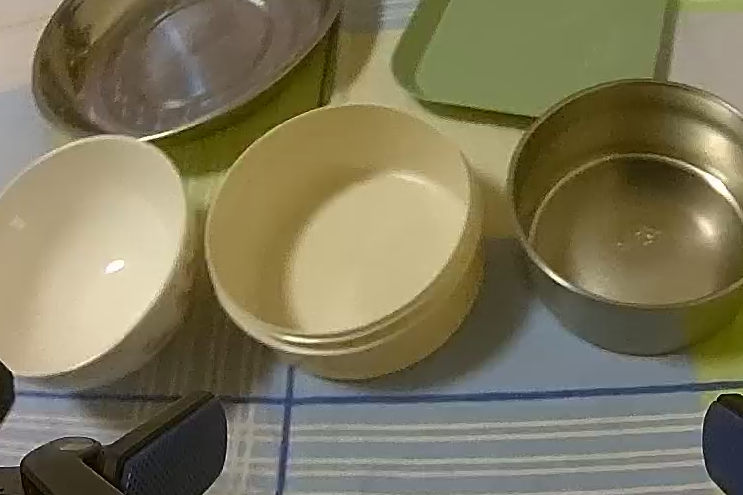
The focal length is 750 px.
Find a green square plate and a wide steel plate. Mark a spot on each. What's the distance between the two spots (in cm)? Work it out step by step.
Green square plate: at (537, 27), depth ≈ 41.6 cm
Wide steel plate: at (188, 22), depth ≈ 46.3 cm
Gap in the image plane ≈ 22.7 cm
Depth gap = 46.3 − 41.6 = 4.7 cm
Straight-line distance = √(gap in the image plane² + depth gap²) = √(22.7² + 4.7²) = 23.2 cm
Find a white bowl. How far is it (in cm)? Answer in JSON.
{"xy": [79, 256], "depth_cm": 33.9}
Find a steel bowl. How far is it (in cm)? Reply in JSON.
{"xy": [646, 211], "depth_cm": 34.2}
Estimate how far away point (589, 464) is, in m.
0.28
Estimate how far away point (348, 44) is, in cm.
43.3
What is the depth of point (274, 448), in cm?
30.7
